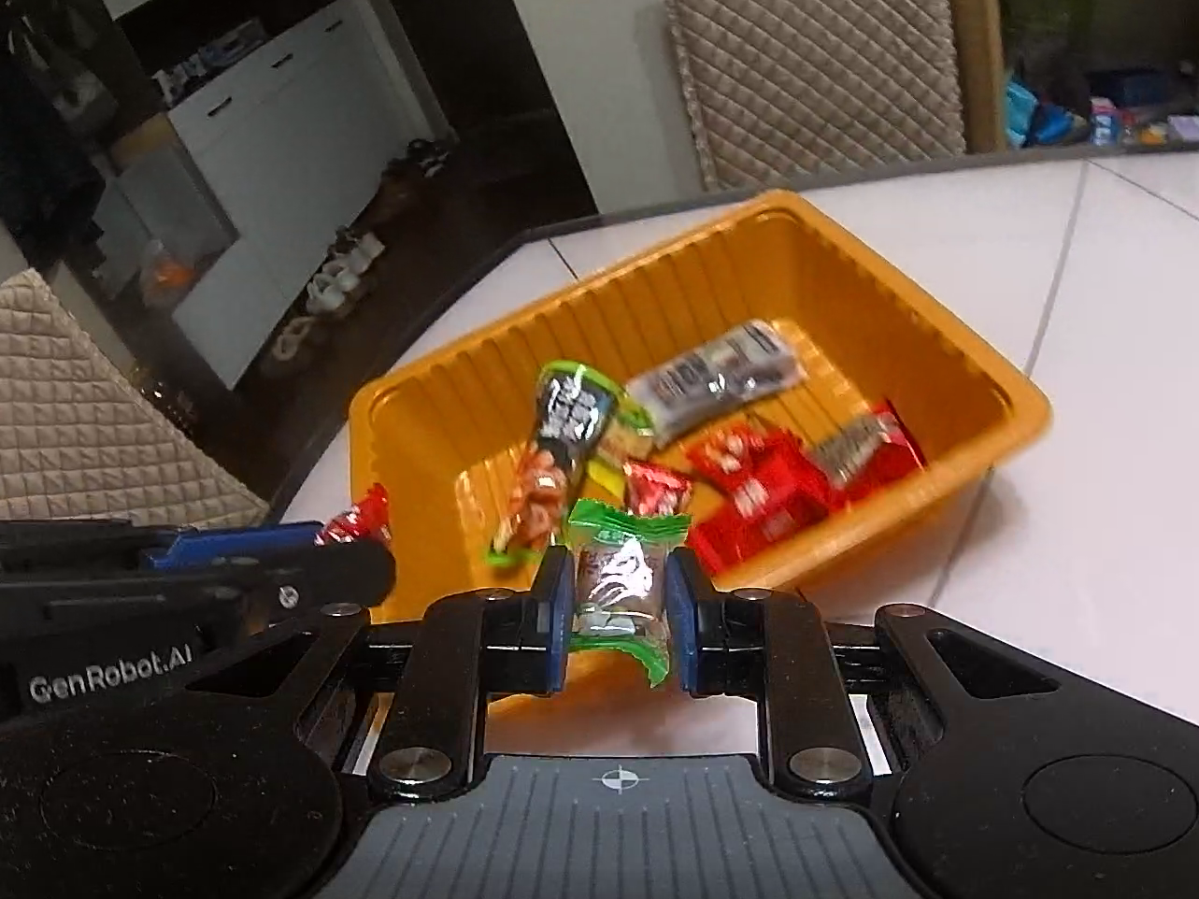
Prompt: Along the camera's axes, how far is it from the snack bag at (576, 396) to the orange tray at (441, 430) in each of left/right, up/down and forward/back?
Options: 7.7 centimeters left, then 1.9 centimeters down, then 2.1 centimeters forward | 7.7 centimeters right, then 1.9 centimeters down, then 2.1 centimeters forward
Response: 7.7 centimeters left, then 1.9 centimeters down, then 2.1 centimeters forward

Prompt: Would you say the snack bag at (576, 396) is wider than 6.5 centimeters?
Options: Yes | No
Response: No

